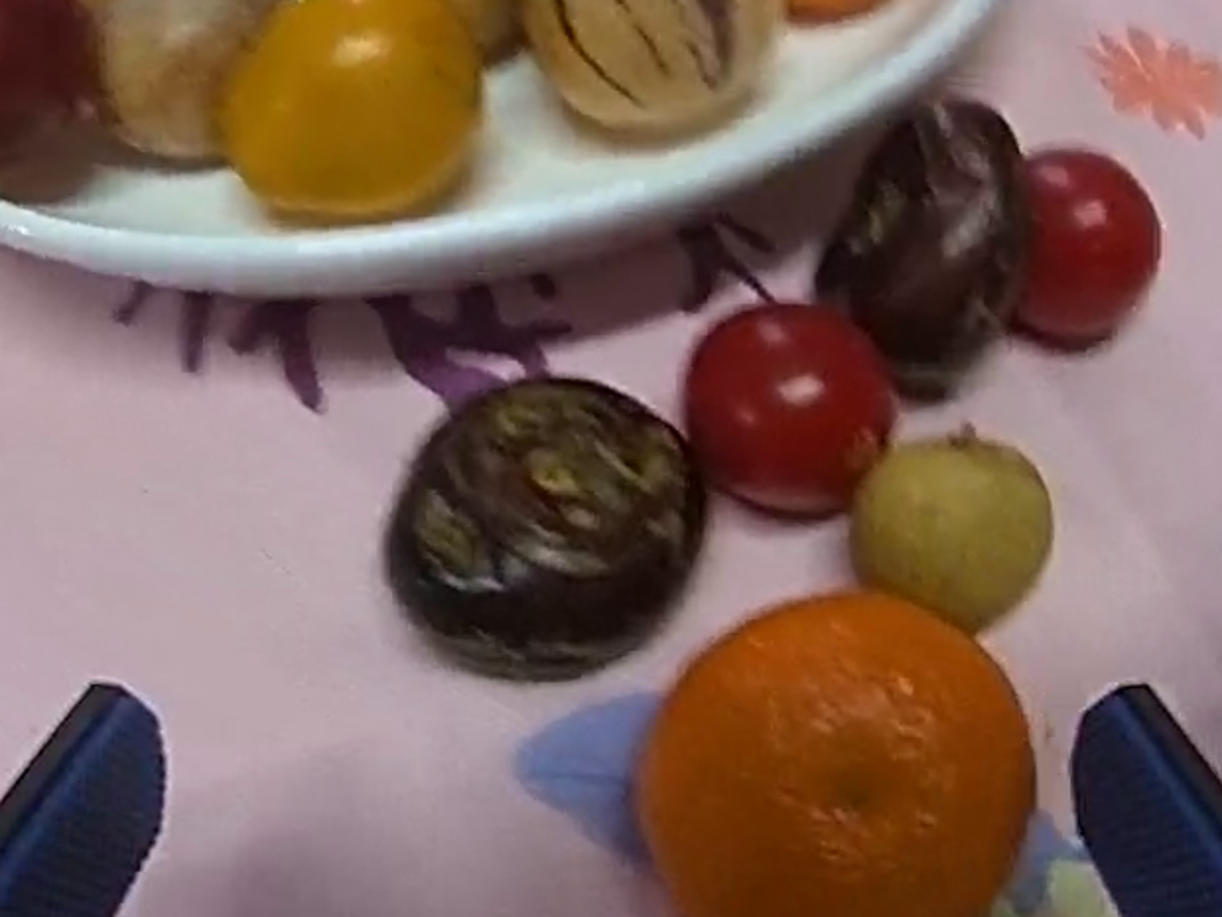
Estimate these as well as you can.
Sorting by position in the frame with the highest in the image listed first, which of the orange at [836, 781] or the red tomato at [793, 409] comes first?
the red tomato
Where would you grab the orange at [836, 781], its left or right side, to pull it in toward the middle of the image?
left
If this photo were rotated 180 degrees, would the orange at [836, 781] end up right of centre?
no
